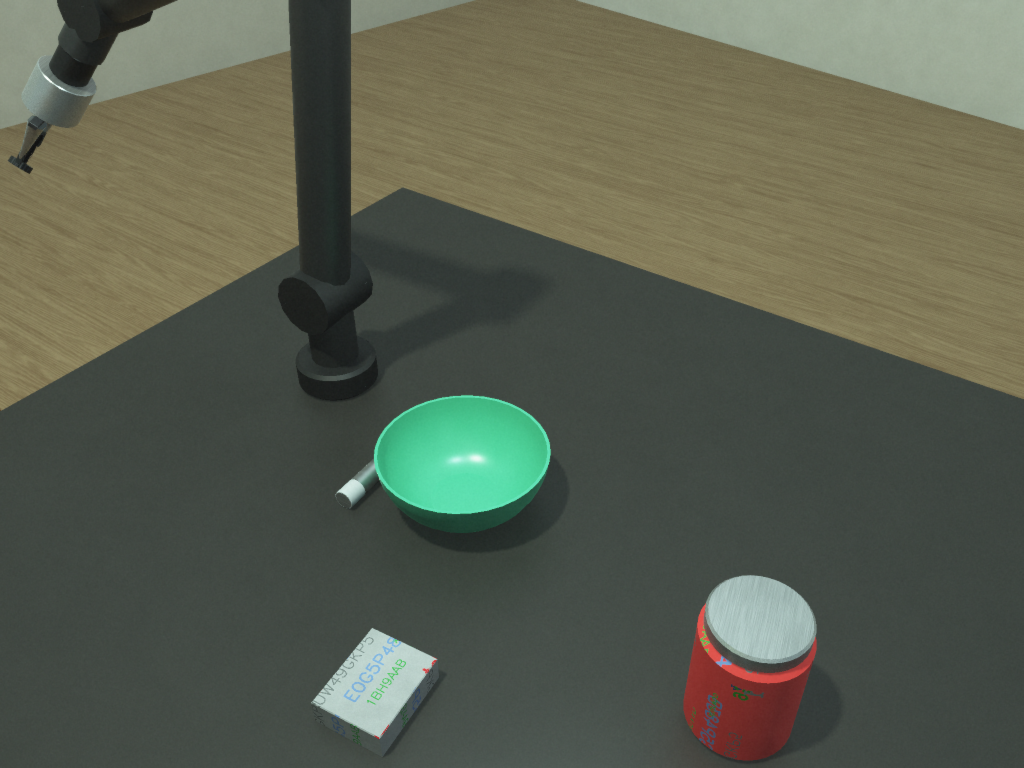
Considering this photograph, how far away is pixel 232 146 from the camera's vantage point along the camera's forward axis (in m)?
3.425

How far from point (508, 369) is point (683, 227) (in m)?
1.937

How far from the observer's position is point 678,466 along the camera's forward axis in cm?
99.1

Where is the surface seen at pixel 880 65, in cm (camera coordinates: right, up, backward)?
(148.7, 128.6, -380.8)

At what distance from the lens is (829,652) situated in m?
0.807

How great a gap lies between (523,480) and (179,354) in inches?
19.06

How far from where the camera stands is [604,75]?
398.0cm

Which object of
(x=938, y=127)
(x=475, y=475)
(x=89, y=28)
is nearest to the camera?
(x=475, y=475)

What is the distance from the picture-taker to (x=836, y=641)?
81.6 centimetres

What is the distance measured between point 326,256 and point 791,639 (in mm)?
590

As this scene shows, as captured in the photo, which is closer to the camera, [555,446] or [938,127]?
[555,446]

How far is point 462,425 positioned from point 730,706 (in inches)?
16.36

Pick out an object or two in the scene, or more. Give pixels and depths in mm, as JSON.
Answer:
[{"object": "battery", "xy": [358, 486], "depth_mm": 943}, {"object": "jar", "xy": [749, 666], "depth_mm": 659}]

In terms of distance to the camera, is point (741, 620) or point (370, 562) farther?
point (370, 562)

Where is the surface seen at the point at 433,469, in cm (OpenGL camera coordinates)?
(-8.1, -8.9, -97.7)

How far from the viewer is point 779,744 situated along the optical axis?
722mm

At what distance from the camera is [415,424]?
3.187ft

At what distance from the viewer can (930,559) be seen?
34.98 inches
